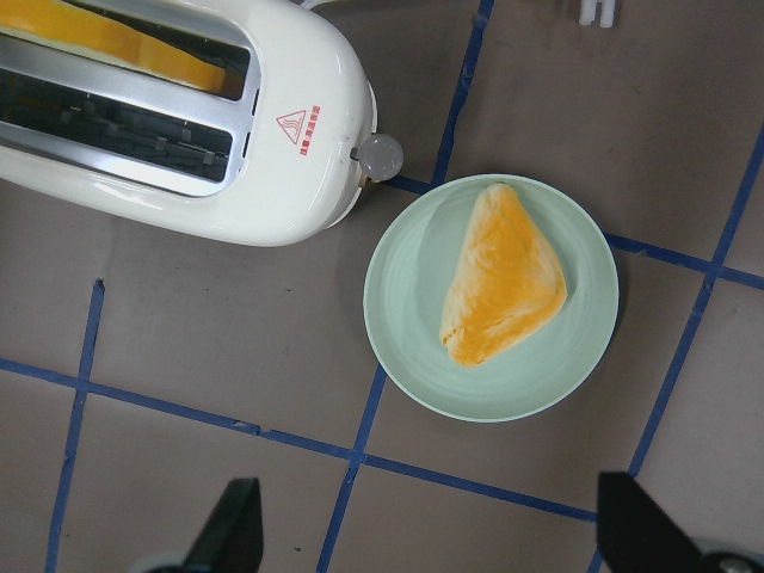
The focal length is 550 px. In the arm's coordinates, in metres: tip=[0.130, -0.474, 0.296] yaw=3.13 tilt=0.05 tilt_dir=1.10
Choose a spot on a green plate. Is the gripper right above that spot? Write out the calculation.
Green plate: at (412, 265)
Spot straight below the gripper: (408, 307)
Offset right in the picture ≈ 0.004 m
Offset up in the picture ≈ 0.035 m
Picture right, in the arm's axes = (cos(yaw), sin(yaw)) = (cos(3.13), sin(3.13)) = (-1.000, 0.012)
Picture up, in the arm's axes = (-sin(yaw), cos(yaw)) = (-0.012, -1.000)
Move = offset right · picture right + offset up · picture up = 0.004 · (-1.000, 0.012) + 0.035 · (-0.012, -1.000) = (-0.004, -0.035) m
New position = tip + move = (0.130, -0.474) + (-0.004, -0.035) = (0.126, -0.509) m
Distance to move = √((-0.004)² + (-0.035)²) = 0.035 m
Lined up (within 0.02 m)? 0.035 ≥ 0.02, so no
